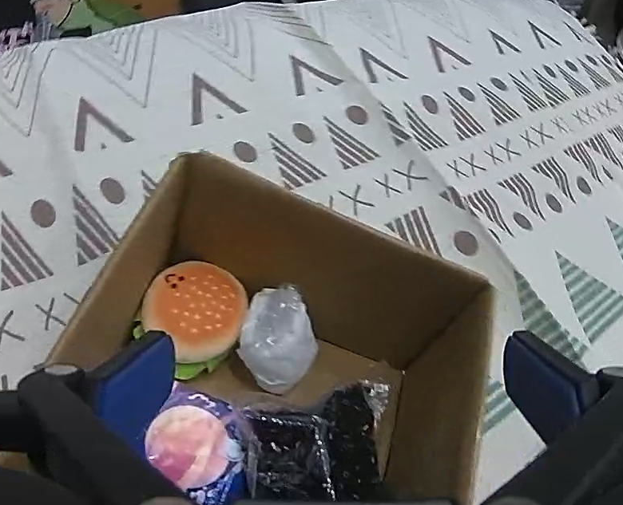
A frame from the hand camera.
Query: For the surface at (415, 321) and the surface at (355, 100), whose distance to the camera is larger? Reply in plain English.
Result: Between the surface at (355, 100) and the surface at (415, 321), the one that lies farther from the camera is the surface at (355, 100).
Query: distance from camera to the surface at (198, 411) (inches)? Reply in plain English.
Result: The depth of the surface at (198, 411) is 9.9 inches.
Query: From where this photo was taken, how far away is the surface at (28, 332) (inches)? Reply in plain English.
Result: The distance from the camera to the surface at (28, 332) is 10.8 inches.
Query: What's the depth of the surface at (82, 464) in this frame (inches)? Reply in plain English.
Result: From where the picture was taken, the surface at (82, 464) is about 2.8 inches away.
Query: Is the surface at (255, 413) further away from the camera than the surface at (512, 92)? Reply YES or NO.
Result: NO
